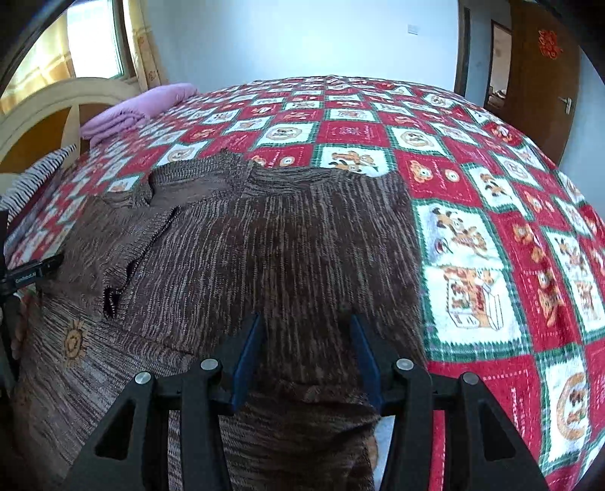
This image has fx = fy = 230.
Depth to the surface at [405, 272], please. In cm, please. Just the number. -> 12.7
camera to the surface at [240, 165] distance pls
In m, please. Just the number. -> 0.203
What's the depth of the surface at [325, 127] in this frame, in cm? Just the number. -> 29.7
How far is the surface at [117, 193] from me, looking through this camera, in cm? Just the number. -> 25.6
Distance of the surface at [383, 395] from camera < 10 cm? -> Yes
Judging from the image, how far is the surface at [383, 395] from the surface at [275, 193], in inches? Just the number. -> 6.7
